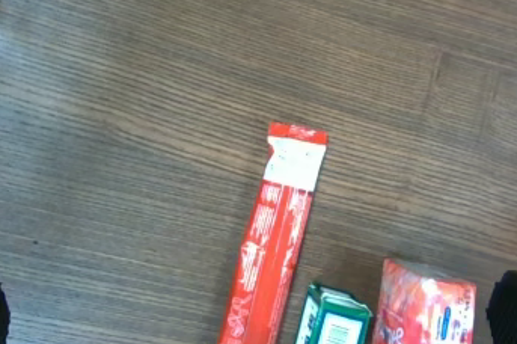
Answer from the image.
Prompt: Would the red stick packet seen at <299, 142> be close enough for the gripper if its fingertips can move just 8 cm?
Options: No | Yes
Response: No

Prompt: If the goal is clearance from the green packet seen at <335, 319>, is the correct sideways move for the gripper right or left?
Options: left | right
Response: left

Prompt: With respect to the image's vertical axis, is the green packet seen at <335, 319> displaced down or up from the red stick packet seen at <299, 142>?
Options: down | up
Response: down

